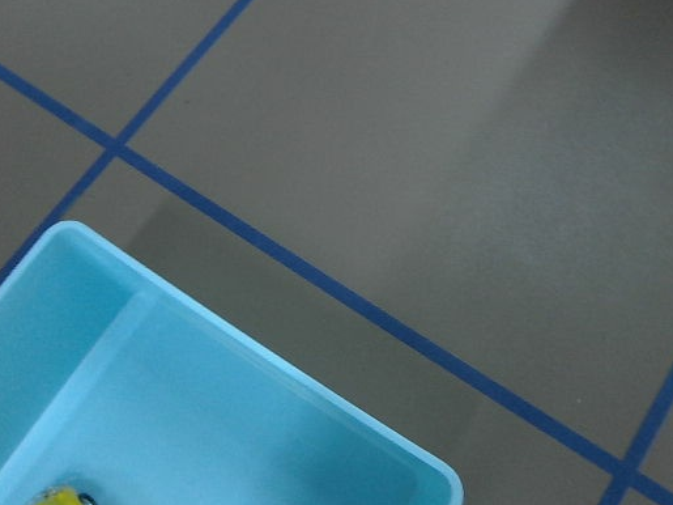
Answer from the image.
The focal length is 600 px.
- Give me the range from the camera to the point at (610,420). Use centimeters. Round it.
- It's about 37 centimeters away.
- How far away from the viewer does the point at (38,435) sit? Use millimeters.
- It's roughly 386 millimeters from the lens.
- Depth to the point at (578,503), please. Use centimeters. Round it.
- The depth is 36 centimeters.
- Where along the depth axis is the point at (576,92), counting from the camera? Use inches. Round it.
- Estimated at 17 inches.
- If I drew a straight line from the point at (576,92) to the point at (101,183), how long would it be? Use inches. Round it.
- I get 14 inches.
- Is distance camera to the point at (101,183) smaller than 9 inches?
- No
